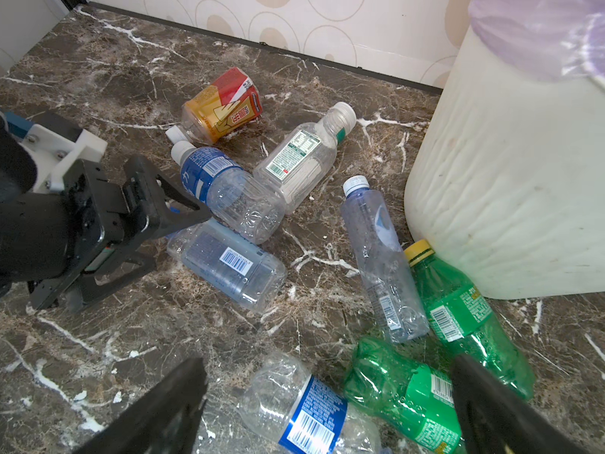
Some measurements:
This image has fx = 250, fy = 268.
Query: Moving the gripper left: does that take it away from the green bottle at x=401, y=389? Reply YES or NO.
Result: YES
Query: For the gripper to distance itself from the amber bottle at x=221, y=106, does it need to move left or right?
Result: right
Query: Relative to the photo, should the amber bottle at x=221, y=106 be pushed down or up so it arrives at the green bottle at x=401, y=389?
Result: down
